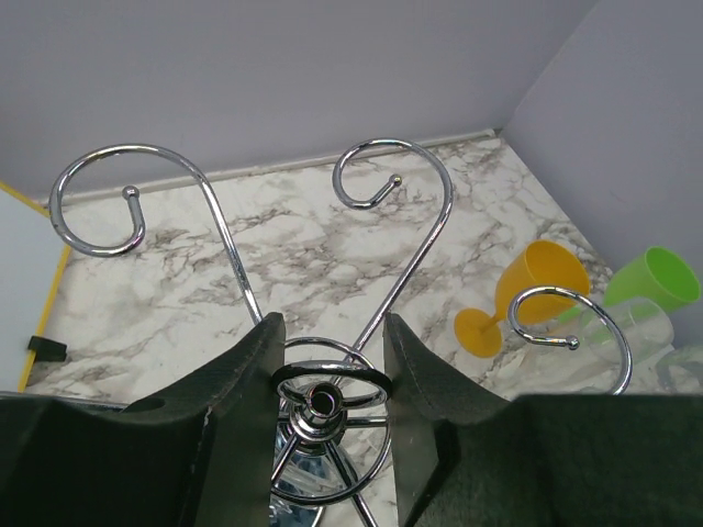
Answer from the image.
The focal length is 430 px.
Q: depth from camera for the point at column 450, row 216
A. 0.334m
B. 1.047m
C. 0.715m
D. 0.489m
A: C
Q: In this image, is the point at column 131, row 344 over 0.7m away from the camera?
A. No
B. Yes
A: A
Q: How much distance separates the camera from the point at column 63, row 52?
A. 0.386m
B. 2.835m
C. 1.458m
D. 0.750m
A: A
Q: Where along the depth axis is the point at column 245, row 78, counting from the camera?
A. 0.506m
B. 0.990m
A: A
Q: The point at column 524, row 118 is how far from the point at column 450, row 216?
A. 0.962m
B. 0.207m
C. 0.576m
D. 0.345m
A: D
Q: At what distance from the camera does the point at column 313, row 169 appear?
A. 0.674m
B. 0.311m
A: A
